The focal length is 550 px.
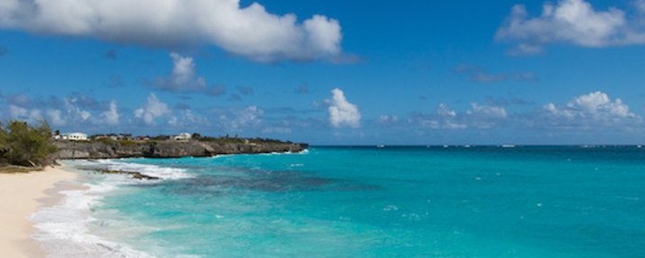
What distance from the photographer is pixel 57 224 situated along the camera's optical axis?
72.2 feet

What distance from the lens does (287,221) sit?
26339 mm

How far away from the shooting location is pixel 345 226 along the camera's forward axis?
82.9 feet

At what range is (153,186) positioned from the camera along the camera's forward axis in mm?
44398

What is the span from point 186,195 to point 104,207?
915 cm

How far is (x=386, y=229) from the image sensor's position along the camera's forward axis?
24615mm

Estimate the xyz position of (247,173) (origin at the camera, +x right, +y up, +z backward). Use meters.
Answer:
(-9.42, -5.58, -66.02)

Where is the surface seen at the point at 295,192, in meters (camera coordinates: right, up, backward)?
(-2.33, -5.07, -42.64)

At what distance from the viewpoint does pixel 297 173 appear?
6822 cm

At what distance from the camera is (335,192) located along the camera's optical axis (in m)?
43.8

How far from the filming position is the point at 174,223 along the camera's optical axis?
955 inches

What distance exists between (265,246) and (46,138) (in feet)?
185

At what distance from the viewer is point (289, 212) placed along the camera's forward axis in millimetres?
30036

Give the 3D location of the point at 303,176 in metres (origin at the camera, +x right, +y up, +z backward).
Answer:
(-2.56, -5.58, -61.55)

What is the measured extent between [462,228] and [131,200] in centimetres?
1996
